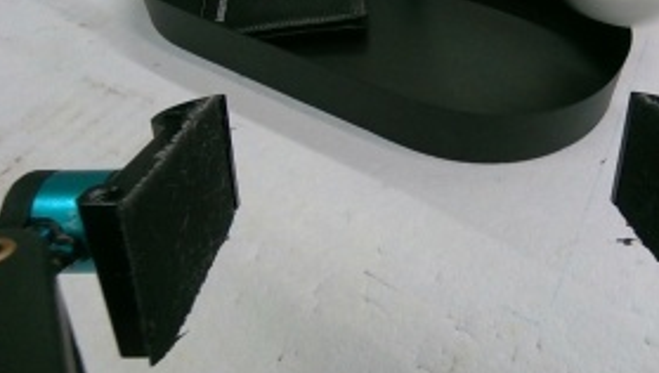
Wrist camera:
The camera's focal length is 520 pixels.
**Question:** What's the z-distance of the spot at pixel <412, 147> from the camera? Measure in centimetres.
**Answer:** approximately 23.5 cm

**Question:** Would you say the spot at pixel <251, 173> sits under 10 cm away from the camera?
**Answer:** no

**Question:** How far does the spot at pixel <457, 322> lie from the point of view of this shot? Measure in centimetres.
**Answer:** approximately 18.1 cm

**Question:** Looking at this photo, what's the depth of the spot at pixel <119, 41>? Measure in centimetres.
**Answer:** approximately 30.9 cm

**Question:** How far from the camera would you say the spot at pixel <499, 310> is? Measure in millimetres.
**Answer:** approximately 182 mm

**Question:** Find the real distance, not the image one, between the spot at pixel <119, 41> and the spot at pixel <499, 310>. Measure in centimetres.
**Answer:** approximately 25.8 cm

